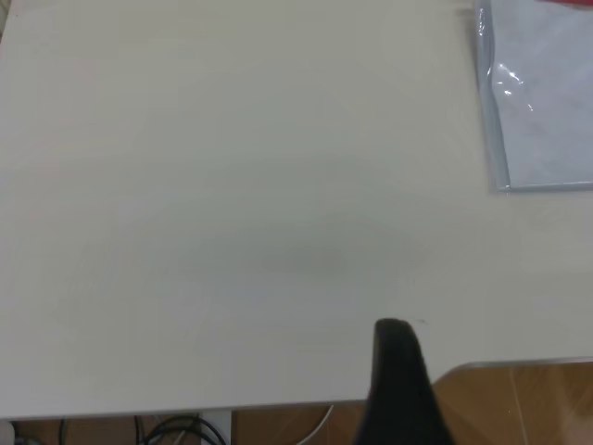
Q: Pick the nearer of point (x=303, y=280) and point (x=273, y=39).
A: Point (x=303, y=280).
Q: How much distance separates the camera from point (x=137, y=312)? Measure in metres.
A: 0.456 meters.
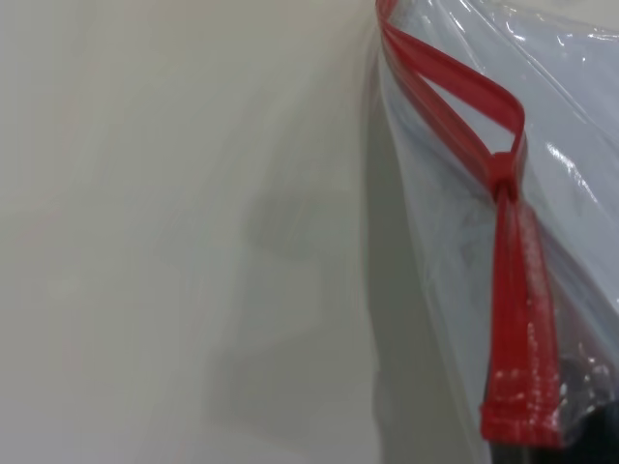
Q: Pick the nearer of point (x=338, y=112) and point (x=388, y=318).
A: Point (x=388, y=318).
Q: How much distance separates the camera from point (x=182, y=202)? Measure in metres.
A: 0.256 meters.
